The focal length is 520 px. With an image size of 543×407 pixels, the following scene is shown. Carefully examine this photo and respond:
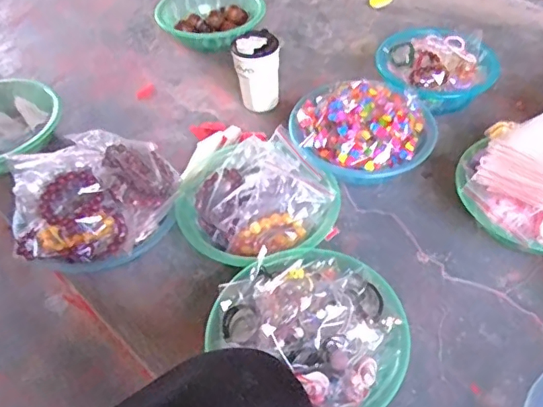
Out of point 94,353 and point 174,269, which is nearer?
point 174,269

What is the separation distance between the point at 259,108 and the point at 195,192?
270 millimetres

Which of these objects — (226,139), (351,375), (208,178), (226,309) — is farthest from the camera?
(226,139)

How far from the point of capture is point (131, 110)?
1009 mm

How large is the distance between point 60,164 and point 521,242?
0.67 meters

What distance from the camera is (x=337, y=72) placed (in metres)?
1.13

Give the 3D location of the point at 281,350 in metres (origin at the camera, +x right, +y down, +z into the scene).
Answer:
(0.011, 0.167, 0.598)

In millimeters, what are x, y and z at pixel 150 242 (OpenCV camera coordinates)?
(-173, 57, 767)

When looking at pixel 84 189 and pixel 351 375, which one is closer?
pixel 351 375

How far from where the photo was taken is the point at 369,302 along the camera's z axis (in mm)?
638

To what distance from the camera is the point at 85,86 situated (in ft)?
3.85

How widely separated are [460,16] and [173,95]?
69.8 cm

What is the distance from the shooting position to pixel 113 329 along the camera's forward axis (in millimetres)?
779

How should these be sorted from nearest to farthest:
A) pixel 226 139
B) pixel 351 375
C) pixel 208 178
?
pixel 351 375 < pixel 208 178 < pixel 226 139

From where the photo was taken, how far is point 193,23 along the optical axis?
3.987ft

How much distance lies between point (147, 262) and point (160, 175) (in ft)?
0.42

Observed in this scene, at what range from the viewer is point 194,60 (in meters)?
1.18

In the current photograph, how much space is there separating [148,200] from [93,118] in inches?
18.65

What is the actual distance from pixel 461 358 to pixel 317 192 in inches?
11.74

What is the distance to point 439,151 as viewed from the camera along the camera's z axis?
3.043ft

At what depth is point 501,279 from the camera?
732 mm

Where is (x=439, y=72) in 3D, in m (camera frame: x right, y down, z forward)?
(0.309, -0.241, 0.946)

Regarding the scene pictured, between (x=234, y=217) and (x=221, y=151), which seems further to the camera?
(x=221, y=151)
